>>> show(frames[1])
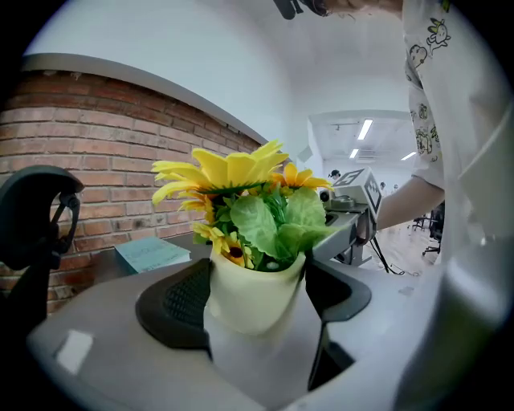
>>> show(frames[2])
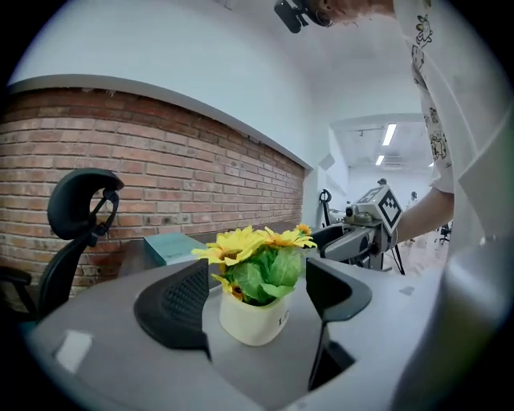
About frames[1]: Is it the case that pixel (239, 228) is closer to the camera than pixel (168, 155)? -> Yes
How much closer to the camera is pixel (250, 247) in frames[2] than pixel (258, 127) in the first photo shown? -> 68.6 centimetres
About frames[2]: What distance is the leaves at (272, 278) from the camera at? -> 13.0 centimetres
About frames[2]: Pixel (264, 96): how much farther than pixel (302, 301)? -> 49.2 centimetres
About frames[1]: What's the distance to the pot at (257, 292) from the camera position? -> 8.3 centimetres
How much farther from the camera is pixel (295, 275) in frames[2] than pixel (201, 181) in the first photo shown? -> 4.9 centimetres
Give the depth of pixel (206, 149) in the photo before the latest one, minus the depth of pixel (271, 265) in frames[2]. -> 49.9 centimetres
